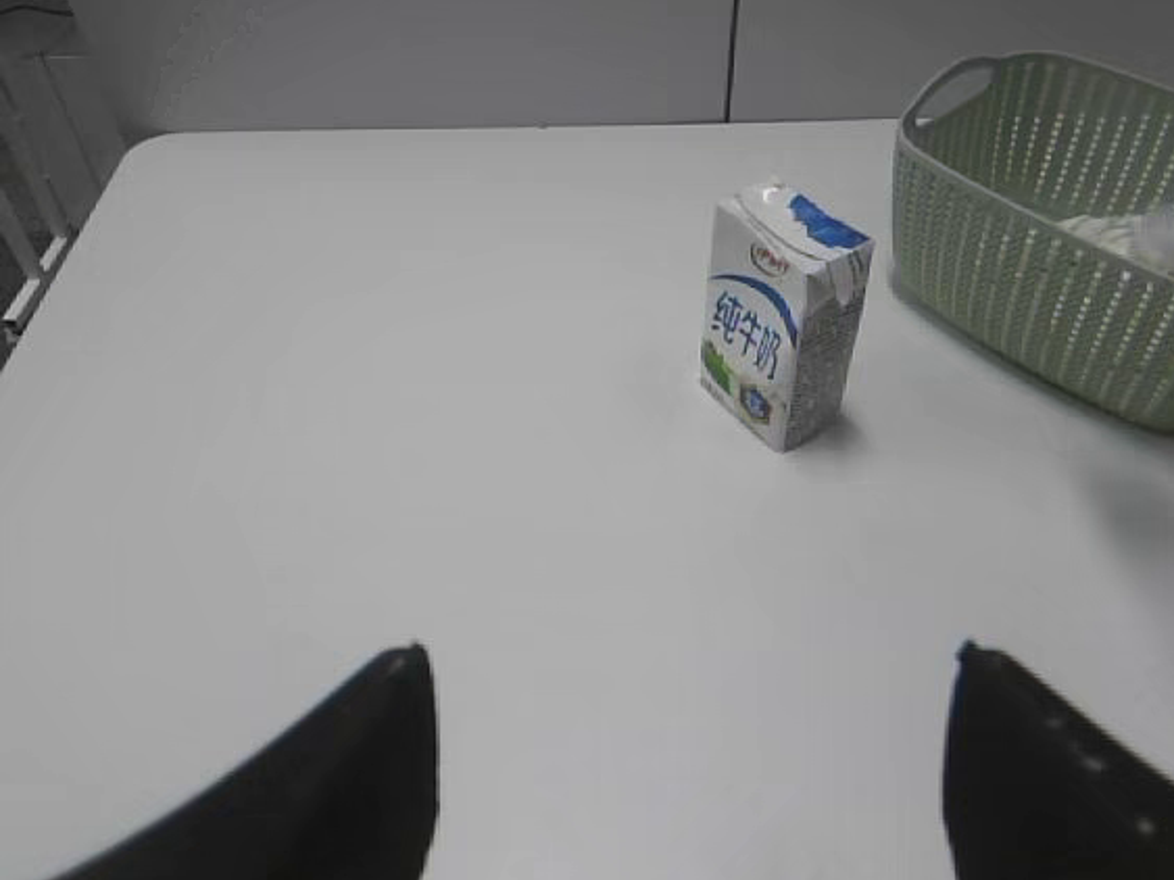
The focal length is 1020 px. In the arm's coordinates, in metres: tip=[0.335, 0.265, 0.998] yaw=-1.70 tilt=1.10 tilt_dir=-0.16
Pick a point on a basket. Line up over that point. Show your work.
Basket: at (1043, 255)
Spot straight below the gripper: below the image
Offset right in the image: about 0.179 m
Offset up in the image: about 0.336 m
Image right, in the arm's axes = (cos(yaw), sin(yaw)) = (cos(-1.70), sin(-1.70)) = (-0.129, -0.992)
Image up, in the arm's axes = (-sin(yaw), cos(yaw)) = (0.992, -0.129)
Move = offset right * image right + offset up * image up = 0.179 * (-0.129, -0.992) + 0.336 * (0.992, -0.129) = (0.310, -0.221) m
Goal = tip + move = (0.335, 0.265) + (0.310, -0.221) = (0.645, 0.044) m
Length of the move = sqrt(0.310^2 + (-0.221)^2) = 0.381 m
Lined up before the move (within 0.02 m)? 0.381 >= 0.02, so no
